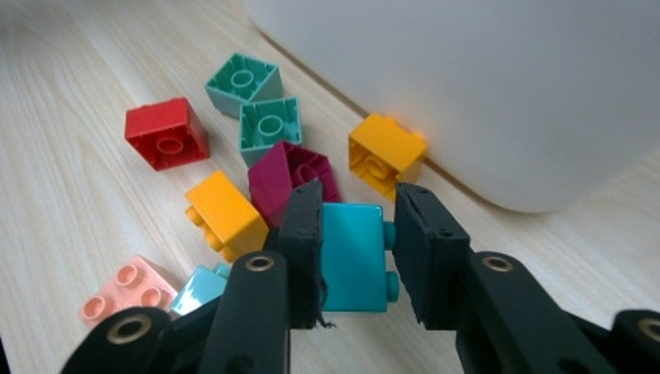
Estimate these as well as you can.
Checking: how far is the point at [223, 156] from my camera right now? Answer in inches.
7.7 inches or so.
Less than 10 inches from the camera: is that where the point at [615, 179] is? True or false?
true
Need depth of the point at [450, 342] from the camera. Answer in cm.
Around 14.0 centimetres.
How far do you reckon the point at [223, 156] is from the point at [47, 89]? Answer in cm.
It's about 14.8 centimetres.
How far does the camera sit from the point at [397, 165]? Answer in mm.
148 millimetres, roughly.
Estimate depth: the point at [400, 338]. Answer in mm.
It's roughly 142 millimetres from the lens.
